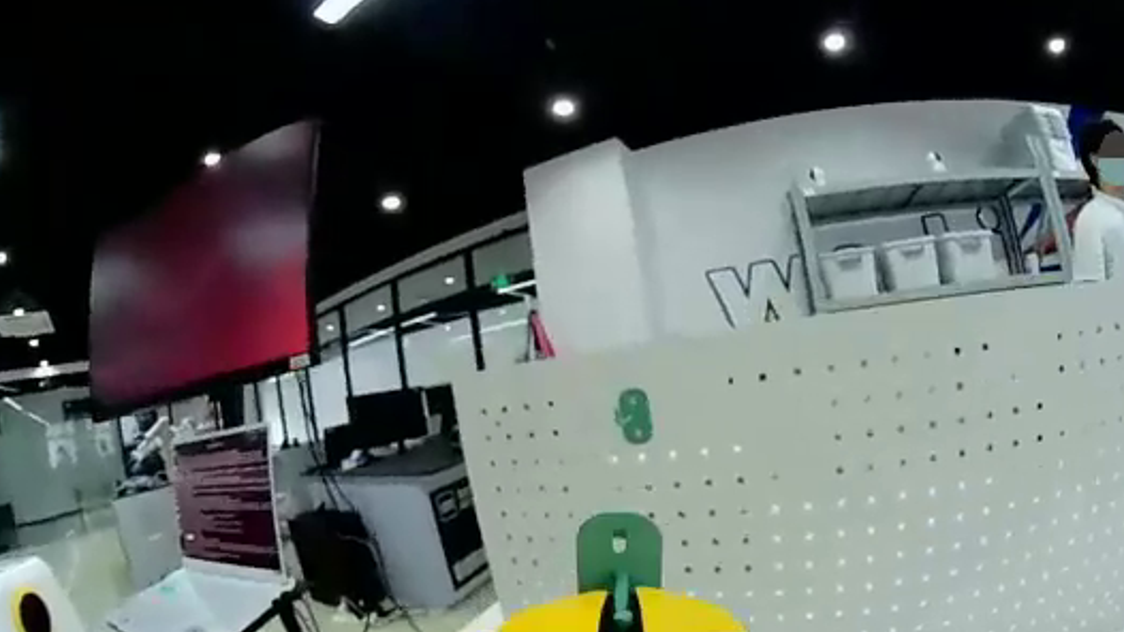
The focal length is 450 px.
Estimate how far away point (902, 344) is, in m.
0.282
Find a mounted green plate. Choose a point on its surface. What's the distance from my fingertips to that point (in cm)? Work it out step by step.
Where the fingertips would meet: pixel (658, 564), depth ≈ 12.8 cm
Mounted green plate: pixel (631, 417), depth ≈ 36.6 cm
Forward = object depth - fingertip depth = 36.6 - 12.8 = 23.8 cm
Right of the fingertips ≈ -0.3 cm
Down from the fingertips ≈ -2.5 cm
Total distance = √(forward² + right² + down²) = √(23.8² + (-0.3)² + (-2.5)²) = 23.9 cm
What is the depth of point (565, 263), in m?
2.760
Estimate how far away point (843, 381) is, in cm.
30.1
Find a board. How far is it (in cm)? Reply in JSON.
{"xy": [849, 494], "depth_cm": 30.5}
